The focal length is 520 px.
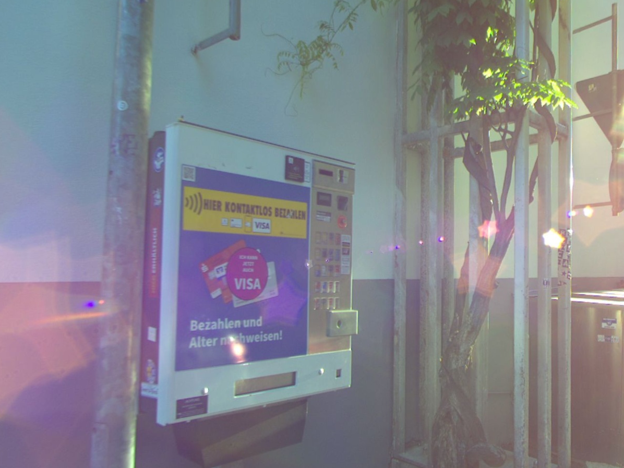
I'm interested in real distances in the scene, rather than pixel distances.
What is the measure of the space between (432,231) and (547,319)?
5.41ft

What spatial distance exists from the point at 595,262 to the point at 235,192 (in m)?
4.94

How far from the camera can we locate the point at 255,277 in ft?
6.65

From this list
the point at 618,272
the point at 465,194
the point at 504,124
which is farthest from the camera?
the point at 618,272

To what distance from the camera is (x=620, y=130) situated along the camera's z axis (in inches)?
233

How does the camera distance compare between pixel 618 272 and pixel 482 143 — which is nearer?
pixel 482 143

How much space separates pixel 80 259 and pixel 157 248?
2.27 feet

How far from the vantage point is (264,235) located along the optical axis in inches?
83.9

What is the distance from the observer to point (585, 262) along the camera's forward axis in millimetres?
5429

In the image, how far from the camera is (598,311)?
390 cm

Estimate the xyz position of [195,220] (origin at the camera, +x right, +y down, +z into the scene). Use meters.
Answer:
(-0.42, -0.04, 1.92)

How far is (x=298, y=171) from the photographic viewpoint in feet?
7.23

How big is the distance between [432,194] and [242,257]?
2045 mm

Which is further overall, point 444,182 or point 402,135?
point 402,135

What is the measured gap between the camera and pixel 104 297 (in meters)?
2.15

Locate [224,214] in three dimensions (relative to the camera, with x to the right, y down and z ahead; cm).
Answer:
(-33, -7, 198)

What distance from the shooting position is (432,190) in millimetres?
3698

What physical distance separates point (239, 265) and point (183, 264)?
268 mm

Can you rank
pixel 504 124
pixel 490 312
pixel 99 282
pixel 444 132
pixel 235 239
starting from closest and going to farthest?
pixel 235 239, pixel 99 282, pixel 504 124, pixel 444 132, pixel 490 312

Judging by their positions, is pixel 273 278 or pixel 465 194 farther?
pixel 465 194

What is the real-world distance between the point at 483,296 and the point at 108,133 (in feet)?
8.07

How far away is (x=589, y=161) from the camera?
18.2 feet

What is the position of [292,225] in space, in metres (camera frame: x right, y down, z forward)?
(-0.08, -0.03, 2.21)
